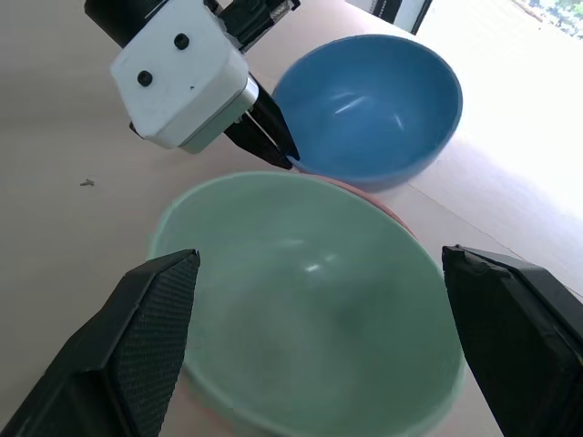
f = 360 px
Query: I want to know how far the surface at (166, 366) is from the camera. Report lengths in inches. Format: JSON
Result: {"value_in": 3.0}
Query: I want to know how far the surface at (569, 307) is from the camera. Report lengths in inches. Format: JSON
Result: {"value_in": 2.5}
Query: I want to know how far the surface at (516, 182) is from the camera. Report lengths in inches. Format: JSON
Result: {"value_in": 15.3}
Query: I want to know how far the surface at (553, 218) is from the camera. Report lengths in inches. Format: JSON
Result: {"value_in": 14.3}
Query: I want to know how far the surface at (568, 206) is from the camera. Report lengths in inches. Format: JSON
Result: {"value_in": 15.1}
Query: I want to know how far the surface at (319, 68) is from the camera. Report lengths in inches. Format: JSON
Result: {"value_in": 11.6}
